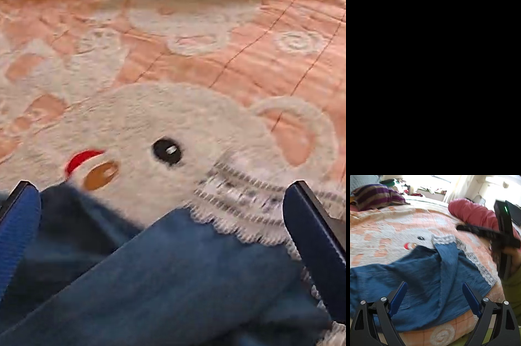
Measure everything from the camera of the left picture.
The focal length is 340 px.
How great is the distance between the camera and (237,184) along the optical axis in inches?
10.39

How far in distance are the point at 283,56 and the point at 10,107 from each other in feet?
1.07

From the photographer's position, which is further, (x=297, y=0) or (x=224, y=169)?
(x=297, y=0)

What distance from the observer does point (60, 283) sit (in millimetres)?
212

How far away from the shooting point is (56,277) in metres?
0.21

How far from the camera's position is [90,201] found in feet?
0.83

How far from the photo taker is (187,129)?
31.6 centimetres

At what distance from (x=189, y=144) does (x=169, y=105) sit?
0.06 meters

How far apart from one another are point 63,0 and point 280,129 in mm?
423

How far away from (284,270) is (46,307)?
0.486 feet

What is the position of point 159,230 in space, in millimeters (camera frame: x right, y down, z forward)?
(-9, 41, 237)

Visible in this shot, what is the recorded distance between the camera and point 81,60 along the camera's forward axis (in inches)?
15.74

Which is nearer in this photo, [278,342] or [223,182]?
[278,342]

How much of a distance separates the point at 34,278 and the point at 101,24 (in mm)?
366

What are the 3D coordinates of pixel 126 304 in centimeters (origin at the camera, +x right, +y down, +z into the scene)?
(-2.7, 8.3, 20.0)

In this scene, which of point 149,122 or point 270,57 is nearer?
point 149,122

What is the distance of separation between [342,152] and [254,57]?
156 millimetres

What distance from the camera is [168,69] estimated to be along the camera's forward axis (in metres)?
0.37

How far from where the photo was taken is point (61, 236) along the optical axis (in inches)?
9.42

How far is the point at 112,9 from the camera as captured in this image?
46.8 cm

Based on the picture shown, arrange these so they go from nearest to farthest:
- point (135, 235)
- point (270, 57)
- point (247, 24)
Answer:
point (135, 235) → point (270, 57) → point (247, 24)

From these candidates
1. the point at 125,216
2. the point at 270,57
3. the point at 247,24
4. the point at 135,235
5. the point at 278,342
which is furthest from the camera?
the point at 247,24

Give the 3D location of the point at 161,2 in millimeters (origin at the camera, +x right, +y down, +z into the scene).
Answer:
(-16, -250, 458)
